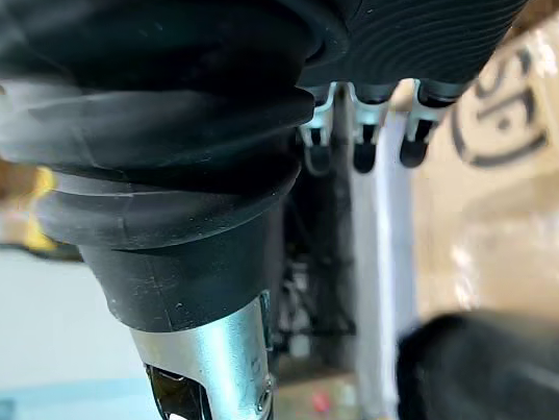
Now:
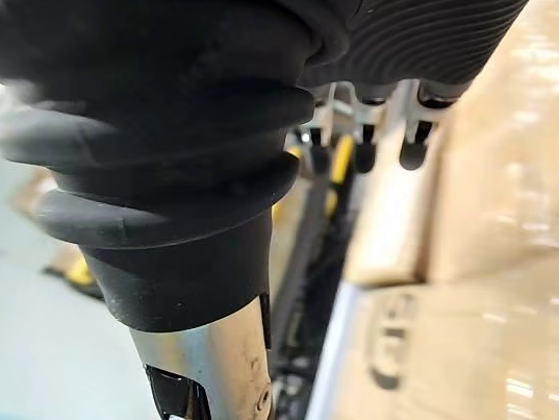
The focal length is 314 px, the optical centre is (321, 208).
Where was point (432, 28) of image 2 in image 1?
on the gripper
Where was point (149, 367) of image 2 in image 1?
on the gripper
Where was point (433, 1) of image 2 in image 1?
on the gripper
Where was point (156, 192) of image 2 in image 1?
on the gripper
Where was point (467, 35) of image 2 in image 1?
on the gripper
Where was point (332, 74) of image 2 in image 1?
on the gripper
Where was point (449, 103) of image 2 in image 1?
on the gripper
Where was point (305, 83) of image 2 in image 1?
on the gripper
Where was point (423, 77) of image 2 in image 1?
on the gripper
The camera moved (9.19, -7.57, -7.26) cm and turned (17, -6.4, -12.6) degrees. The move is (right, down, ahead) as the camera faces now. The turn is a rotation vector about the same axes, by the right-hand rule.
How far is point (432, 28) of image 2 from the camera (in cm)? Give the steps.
Same point in image 1: it moves with the camera, so can't triangulate
Depth ≈ 7.0 cm
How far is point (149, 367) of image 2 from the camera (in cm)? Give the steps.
Same point in image 1: it moves with the camera, so can't triangulate
Depth ≈ 6.8 cm
